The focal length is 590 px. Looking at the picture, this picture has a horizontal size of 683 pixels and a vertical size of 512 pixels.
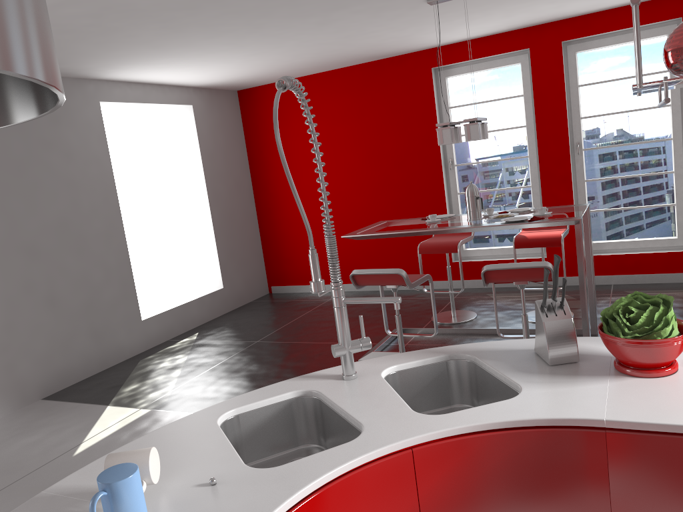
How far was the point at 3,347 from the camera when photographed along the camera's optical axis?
453 cm

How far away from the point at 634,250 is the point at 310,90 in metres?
3.92

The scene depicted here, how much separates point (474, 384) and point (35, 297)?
4.07m

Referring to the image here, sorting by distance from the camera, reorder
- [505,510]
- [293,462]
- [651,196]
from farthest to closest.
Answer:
[651,196] → [505,510] → [293,462]

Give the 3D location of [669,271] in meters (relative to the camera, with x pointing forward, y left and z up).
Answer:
(5.65, -3.14, -0.15)

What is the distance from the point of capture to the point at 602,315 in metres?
1.68

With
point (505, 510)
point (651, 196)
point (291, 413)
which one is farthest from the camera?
point (651, 196)

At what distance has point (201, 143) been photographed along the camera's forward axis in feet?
22.0

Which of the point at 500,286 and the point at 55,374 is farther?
the point at 500,286

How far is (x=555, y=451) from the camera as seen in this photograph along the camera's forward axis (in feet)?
4.69

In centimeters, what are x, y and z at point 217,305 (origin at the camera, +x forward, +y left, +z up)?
(681, 143, -56)

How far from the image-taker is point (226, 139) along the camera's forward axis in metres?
7.11

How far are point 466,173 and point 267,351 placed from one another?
9.58ft

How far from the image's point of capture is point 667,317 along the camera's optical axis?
156cm

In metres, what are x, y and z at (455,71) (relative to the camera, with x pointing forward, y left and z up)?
(6.25, -1.21, 1.96)

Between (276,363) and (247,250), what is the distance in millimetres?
2741

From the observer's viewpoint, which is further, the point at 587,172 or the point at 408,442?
the point at 587,172

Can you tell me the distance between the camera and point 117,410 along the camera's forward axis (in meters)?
4.31

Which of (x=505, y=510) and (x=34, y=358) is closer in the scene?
(x=505, y=510)

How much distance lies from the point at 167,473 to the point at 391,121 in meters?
5.62

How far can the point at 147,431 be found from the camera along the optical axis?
12.7 feet

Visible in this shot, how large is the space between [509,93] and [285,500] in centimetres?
564

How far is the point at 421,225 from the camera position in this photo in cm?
452
